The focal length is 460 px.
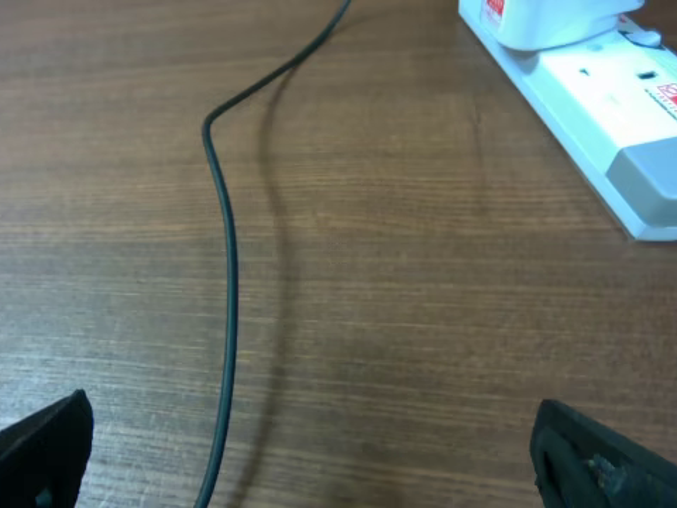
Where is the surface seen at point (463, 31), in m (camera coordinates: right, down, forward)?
(0.077, -0.137, 0.284)

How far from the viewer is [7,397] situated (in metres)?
0.16

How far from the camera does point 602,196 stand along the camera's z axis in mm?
194

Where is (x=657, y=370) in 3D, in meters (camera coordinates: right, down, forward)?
(0.103, 0.038, 0.153)

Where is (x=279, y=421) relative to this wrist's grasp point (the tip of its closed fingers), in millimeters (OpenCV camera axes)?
(-14, 21, 57)

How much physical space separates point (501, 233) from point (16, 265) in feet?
0.71

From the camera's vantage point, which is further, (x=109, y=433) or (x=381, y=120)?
(x=381, y=120)

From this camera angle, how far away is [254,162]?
229mm

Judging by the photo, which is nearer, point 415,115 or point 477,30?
point 415,115

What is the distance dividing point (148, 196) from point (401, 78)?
15.3cm

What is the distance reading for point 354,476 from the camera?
14.0 cm

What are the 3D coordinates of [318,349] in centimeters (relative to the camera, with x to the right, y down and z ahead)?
(-0.8, 3.5, 16.6)

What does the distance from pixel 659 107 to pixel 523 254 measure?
83 millimetres

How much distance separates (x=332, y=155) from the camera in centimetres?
22.8

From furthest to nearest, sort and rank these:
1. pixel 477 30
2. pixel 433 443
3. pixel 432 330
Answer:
1. pixel 477 30
2. pixel 432 330
3. pixel 433 443

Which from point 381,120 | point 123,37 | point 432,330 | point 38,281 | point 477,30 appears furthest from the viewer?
point 123,37

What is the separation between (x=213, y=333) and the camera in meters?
0.17

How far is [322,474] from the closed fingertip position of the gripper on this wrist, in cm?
5.7

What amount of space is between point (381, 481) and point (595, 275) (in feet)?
0.36

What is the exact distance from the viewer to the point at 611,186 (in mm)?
188

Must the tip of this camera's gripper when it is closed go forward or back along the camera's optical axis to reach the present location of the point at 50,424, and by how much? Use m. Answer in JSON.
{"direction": "back", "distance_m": 0.018}

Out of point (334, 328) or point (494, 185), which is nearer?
point (334, 328)

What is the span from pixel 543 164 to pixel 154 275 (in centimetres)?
18.0

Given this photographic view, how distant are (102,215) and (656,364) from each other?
234 millimetres

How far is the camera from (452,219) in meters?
0.20

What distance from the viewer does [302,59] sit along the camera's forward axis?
0.927 ft

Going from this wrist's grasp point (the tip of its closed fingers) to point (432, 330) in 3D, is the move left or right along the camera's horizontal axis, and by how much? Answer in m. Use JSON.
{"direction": "right", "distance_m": 0.039}
